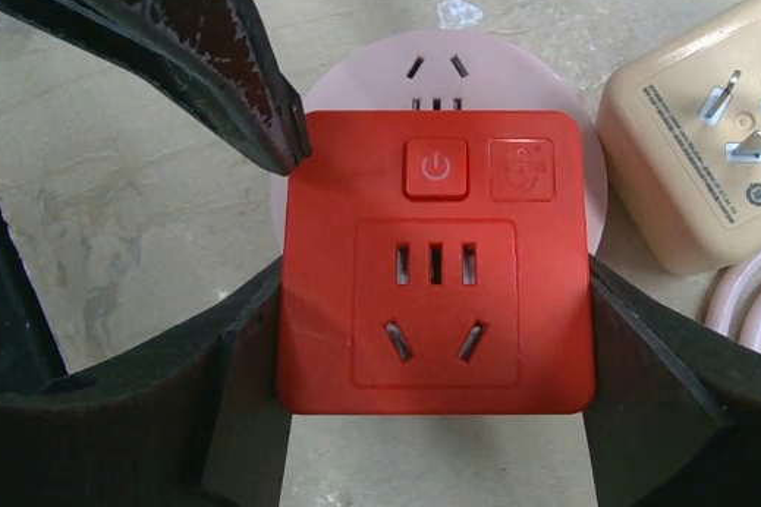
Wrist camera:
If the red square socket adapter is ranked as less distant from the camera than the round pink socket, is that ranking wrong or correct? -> Correct.
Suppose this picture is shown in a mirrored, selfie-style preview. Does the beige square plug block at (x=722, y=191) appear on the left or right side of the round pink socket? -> Left.
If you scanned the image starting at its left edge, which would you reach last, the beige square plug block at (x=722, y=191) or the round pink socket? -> The beige square plug block.
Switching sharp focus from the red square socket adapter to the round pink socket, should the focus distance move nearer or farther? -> Farther.
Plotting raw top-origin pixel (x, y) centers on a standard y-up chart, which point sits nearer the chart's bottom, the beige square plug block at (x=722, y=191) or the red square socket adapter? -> The beige square plug block.
